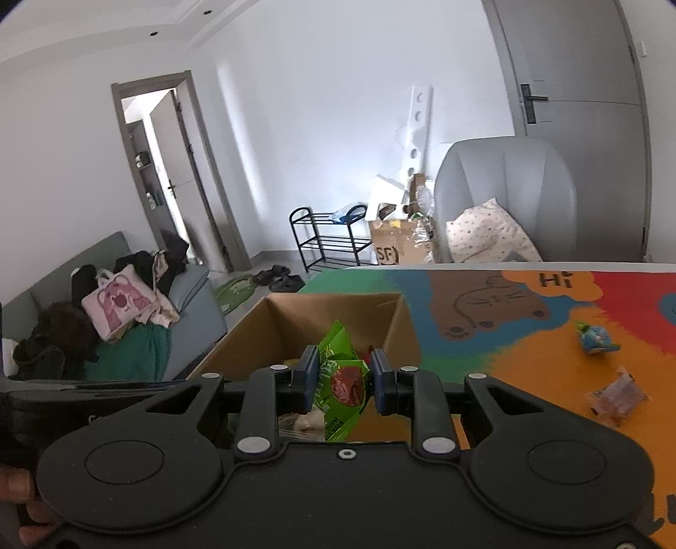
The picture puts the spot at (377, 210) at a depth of 185.7 centimetres.
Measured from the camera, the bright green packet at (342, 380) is 12.2 centimetres away.
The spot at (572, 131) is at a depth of 127.5 centimetres.
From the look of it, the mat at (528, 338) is 31.7 centimetres from the camera.
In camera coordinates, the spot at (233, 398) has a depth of 8.6 centimetres.
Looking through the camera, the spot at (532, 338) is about 31.4 centimetres away.
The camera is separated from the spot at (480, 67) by 136.9 centimetres.
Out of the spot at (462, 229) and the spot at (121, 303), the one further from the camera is the spot at (121, 303).
